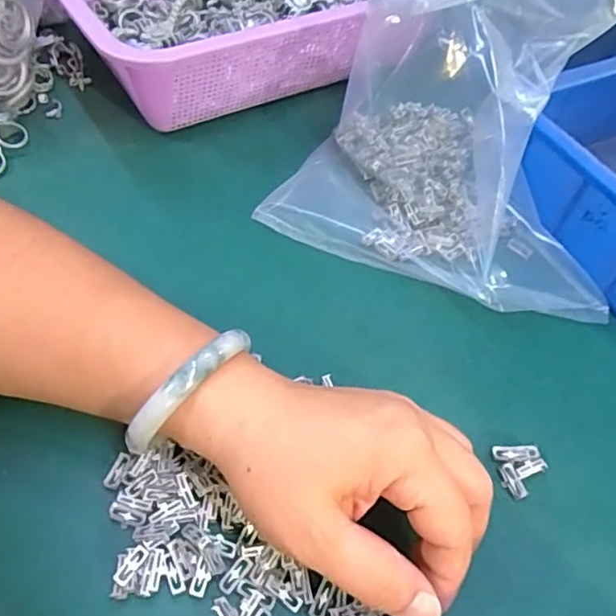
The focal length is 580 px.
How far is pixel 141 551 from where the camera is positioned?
24.0 cm

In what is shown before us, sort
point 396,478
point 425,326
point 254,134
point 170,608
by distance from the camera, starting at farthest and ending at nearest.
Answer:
point 254,134
point 425,326
point 170,608
point 396,478

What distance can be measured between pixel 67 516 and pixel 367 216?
0.246 m

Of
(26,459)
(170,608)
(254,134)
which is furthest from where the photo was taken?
(254,134)

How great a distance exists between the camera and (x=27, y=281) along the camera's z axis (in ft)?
0.782

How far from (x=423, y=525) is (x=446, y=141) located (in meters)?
0.265

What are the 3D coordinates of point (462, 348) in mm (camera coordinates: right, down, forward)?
(86, 22, 332)

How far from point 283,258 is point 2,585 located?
21.9cm

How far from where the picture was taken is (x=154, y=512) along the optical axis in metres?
0.252

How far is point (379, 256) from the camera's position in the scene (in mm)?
364

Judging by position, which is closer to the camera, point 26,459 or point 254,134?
point 26,459

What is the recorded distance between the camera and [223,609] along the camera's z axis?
0.774ft

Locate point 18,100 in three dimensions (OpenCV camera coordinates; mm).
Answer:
(-202, -145, 384)

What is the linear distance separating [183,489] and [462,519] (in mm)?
119

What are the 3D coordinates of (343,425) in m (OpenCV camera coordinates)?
(0.012, 0.042, 0.211)

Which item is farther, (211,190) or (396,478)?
(211,190)

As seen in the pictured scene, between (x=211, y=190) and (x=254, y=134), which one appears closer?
(x=211, y=190)

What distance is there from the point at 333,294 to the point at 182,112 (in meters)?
0.172

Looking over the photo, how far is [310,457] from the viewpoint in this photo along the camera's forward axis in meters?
0.207

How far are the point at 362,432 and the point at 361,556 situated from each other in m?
0.042

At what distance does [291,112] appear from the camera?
0.437 metres

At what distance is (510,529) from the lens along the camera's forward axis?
0.909 ft

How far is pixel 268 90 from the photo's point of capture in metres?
0.421
